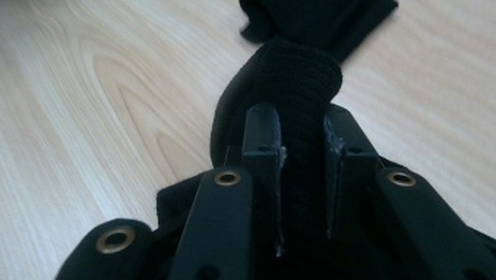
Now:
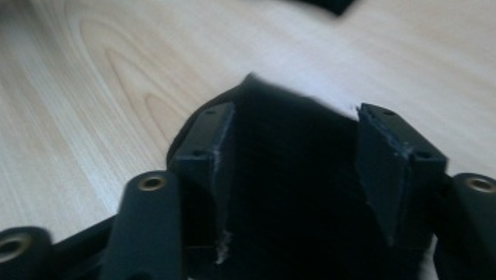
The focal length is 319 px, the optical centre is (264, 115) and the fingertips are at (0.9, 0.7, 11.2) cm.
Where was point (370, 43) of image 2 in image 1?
[361, 98]
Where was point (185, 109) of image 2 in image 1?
[194, 150]
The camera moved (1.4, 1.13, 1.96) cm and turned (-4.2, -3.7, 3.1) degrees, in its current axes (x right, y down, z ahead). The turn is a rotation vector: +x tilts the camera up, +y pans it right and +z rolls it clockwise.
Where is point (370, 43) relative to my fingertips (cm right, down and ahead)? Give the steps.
In image 1: (361, 98)
Lens distortion: small
Without the rotation = (361, 98) rotated by (4.2, 3.7, -3.1) degrees = (383, 68)
Shift in y = 68 - 43 = 25 px
Pixels from centre = 68 - 115 = -47 px
Depth = (focal length * move down - pixels from centre * move ahead) / shift = (319 * 1.13 - (-47) * 1.96) / 25 = (360.47 - (-92.12)) / 25 = 452.59 / 25 = 18.1 cm
Right of the camera = (x - centre x) * depth / focal length = (370 - 264) * 18.1 / 319 = 6.0 cm
Down from the camera = (y - centre y) * depth / focal length = (43 - 115) * 18.1 / 319 = -4.1 cm
From the fingertips = (right, down, depth) - fingertips = (6.0, -4.1, 18.1) - (0.9, 0.7, 11.2) = (5.1, -4.8, 6.9) cm
Is that point where the fingertips would close? no
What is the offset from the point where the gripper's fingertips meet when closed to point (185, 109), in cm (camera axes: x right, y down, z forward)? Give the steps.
In image 1: (194, 150)
Lens distortion: small
Without the rotation = (194, 150) rotated by (4.2, 3.7, -3.1) degrees = (217, 129)
Shift in x = 217 - 185 = 32 px
Pixels from centre = 217 - 264 = -47 px
Depth = (focal length * move right - pixels from centre * move ahead) / shift = (319 * 1.4 - (-47) * 1.96) / 32 = (446.6 - (-92.12)) / 32 = 538.72 / 32 = 16.8 cm
Right of the camera = (x - centre x) * depth / focal length = (185 - 264) * 16.8 / 319 = -4.2 cm
Down from the camera = (y - centre y) * depth / focal length = (109 - 115) * 16.8 / 319 = -0.3 cm
From the fingertips = (right, down, depth) - fingertips = (-4.2, -0.3, 16.8) - (0.9, 0.7, 11.2) = (-5.1, -1.0, 5.6) cm
Is that point where the fingertips would close? no
